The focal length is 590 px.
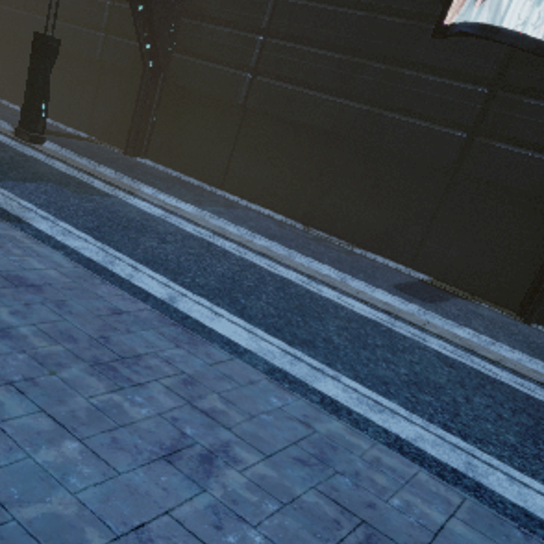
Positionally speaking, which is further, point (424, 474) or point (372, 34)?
point (372, 34)

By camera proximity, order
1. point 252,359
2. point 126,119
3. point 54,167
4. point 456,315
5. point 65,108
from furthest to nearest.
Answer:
point 65,108, point 126,119, point 54,167, point 456,315, point 252,359

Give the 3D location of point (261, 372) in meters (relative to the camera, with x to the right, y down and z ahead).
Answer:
(-0.13, 1.05, 6.07)

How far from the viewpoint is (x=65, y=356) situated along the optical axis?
16.1 feet

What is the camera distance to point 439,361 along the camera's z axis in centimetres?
860

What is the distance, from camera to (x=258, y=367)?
20.3 ft

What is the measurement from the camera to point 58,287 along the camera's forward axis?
6378 mm

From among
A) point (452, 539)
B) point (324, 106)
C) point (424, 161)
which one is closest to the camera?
point (452, 539)

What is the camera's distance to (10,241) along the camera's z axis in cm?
732

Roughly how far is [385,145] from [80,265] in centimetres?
991

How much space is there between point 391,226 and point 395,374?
860 cm

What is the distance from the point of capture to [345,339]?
8123mm

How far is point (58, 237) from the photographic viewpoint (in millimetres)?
8170

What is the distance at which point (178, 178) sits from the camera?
17.5 m

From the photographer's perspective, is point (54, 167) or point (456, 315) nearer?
point (456, 315)

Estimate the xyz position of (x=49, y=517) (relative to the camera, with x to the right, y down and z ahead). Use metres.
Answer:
(-1.25, 1.38, 3.01)

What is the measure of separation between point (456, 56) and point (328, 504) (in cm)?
1263

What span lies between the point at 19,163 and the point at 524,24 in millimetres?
10852

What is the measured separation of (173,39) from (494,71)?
882 cm

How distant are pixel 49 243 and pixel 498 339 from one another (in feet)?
25.6

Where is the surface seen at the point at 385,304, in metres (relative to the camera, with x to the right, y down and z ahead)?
(1.87, 0.64, 10.76)

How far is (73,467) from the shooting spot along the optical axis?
3.51 meters

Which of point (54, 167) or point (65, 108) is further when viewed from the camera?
point (65, 108)
